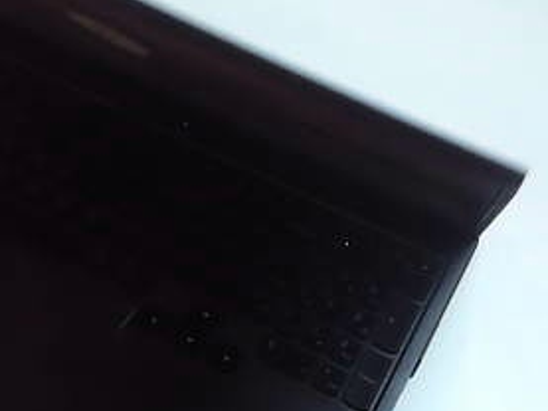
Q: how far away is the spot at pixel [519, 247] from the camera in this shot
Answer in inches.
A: 20.9
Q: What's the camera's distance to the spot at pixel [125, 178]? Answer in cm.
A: 50.3
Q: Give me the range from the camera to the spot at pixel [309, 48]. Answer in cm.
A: 61.8
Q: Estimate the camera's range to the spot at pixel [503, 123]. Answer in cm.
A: 59.5
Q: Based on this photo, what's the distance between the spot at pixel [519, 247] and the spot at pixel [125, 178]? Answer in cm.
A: 22.8
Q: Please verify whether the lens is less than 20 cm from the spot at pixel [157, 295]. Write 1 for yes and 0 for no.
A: 0
